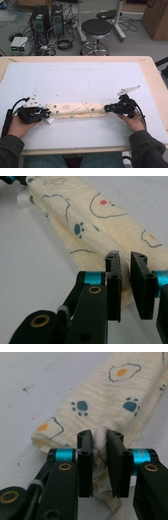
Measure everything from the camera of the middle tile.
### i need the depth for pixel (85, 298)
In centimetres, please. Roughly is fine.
about 6 cm

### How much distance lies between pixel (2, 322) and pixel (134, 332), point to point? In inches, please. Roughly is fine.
about 5 in

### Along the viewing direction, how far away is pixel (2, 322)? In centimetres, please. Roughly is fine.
about 17 cm

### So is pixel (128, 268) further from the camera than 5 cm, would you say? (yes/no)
yes

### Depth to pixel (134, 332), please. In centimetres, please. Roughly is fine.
about 11 cm

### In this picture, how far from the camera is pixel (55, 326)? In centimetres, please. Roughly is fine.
about 5 cm

